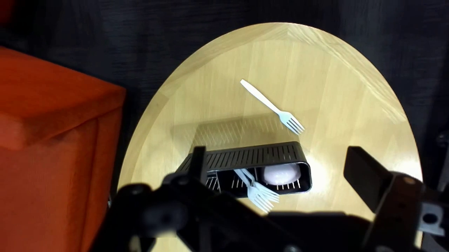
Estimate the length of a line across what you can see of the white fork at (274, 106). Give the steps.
Actual span ≈ 15.4 cm
Opposite edges: (250, 83), (301, 132)
Span in pixels = √((301 − 250)² + (132 − 83)²) = 71 px
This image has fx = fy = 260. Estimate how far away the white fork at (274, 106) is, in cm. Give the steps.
Depth = focal length × actual span ÷ span in pixels = 260 × 15.4 ÷ 71 = 56.4 cm
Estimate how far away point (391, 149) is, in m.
0.545
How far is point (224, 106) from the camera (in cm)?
54.5
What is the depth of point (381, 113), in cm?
52.3
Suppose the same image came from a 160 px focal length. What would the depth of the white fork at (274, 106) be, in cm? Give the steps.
Depth = focal length × actual span ÷ span in pixels = 160 × 15.4 ÷ 71 = 34.7 cm
